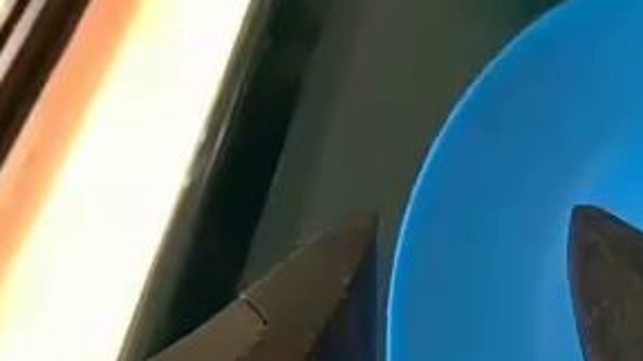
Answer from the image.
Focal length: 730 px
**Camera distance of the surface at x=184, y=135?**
The depth is 27.1 centimetres.

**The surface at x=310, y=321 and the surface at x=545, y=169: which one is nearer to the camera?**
I'd say the surface at x=310, y=321.

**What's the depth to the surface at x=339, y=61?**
26.4 centimetres.

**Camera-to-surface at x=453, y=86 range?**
Close to 24.7 centimetres.

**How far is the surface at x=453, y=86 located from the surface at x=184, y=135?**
They're about 9.9 centimetres apart.

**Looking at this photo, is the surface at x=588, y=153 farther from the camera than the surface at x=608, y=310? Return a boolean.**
True

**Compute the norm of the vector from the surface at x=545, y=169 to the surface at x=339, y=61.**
That's roughly 8.7 centimetres.

